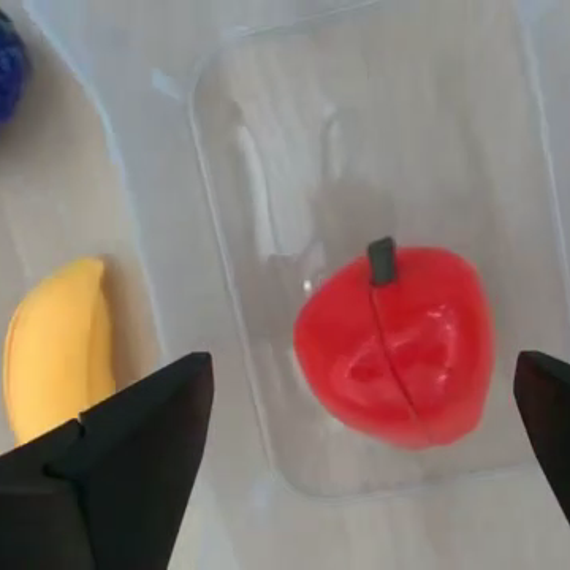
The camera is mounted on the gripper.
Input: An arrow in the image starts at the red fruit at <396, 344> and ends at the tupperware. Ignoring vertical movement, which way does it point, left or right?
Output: left
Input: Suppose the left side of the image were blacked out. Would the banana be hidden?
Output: yes
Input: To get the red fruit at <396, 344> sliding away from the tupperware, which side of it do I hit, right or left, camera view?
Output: left
